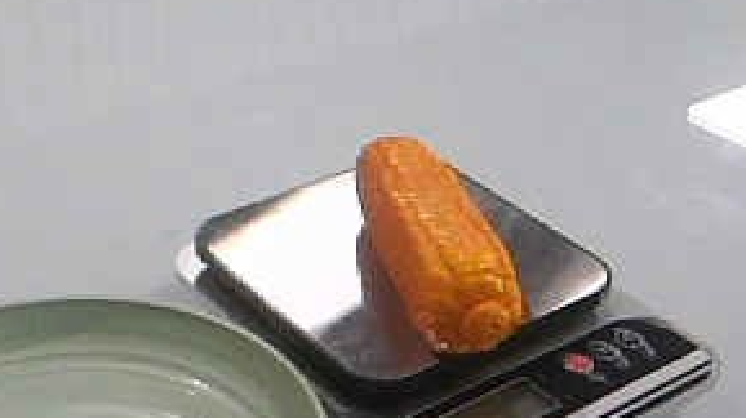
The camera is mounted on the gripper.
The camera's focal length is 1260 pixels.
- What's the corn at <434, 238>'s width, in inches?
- ~1.7in
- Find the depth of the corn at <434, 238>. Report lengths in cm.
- ~47.0cm
